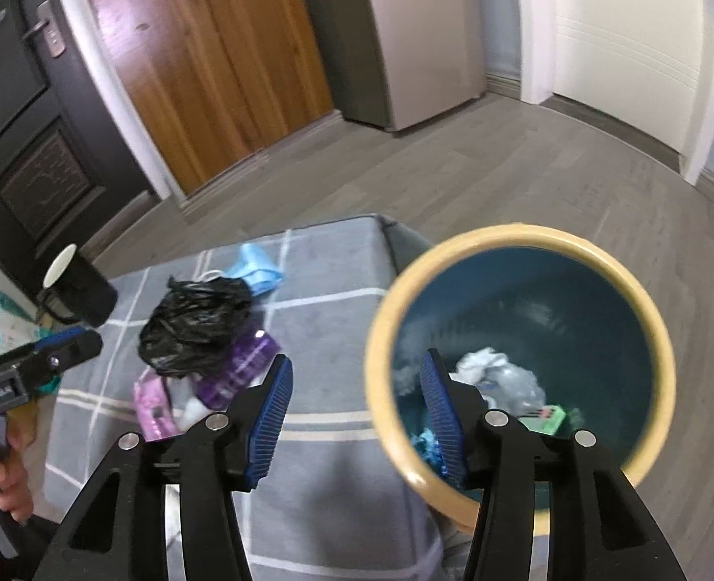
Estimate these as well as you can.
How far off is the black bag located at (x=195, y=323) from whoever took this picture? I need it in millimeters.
238 millimeters
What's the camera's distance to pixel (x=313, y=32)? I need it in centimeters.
78.3 centimeters
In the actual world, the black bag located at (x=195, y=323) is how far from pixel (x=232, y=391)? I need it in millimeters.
69 millimeters
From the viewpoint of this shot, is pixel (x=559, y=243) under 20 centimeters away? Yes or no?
no
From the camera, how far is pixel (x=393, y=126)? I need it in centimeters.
89.8 centimeters
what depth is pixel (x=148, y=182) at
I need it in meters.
1.107 meters
